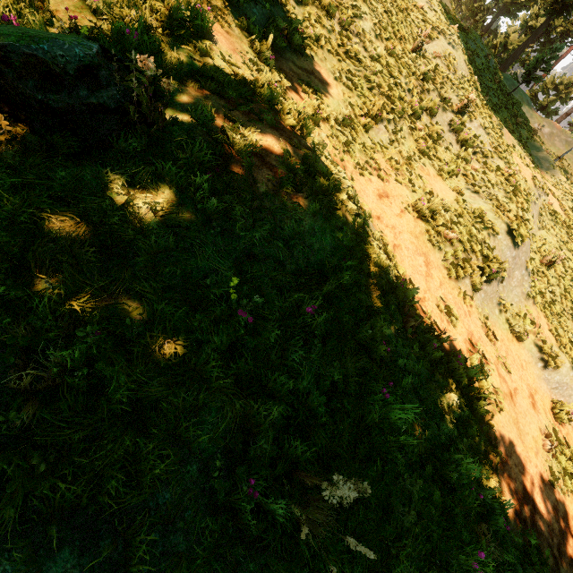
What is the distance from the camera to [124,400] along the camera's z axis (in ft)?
6.08

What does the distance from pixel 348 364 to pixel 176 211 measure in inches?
85.3

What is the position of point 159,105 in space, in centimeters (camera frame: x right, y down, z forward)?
(-138, -198, 313)

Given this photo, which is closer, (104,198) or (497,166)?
(104,198)

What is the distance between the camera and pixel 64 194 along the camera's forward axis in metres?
2.22

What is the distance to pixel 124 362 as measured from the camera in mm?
1922

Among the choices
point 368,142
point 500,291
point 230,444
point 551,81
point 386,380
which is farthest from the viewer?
point 551,81

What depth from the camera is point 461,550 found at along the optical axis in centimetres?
292

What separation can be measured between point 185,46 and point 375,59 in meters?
8.45

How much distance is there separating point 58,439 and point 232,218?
2067mm

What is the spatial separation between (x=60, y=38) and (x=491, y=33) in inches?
2592

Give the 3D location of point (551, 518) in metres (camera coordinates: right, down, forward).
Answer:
(5.19, 4.54, 5.60)

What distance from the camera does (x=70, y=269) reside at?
6.46 ft

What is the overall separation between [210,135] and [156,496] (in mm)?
3183

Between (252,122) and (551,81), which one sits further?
(551,81)

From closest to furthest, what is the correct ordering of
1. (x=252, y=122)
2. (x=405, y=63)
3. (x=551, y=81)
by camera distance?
(x=252, y=122)
(x=405, y=63)
(x=551, y=81)

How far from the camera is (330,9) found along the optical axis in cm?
907

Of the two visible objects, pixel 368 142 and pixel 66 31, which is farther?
pixel 368 142

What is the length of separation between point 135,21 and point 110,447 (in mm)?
4954

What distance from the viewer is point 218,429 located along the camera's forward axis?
6.68 feet

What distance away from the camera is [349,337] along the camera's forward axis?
3.02 meters

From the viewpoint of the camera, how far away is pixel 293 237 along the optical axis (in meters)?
3.05

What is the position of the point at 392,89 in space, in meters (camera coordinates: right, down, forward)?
(3.46, -6.40, 9.34)
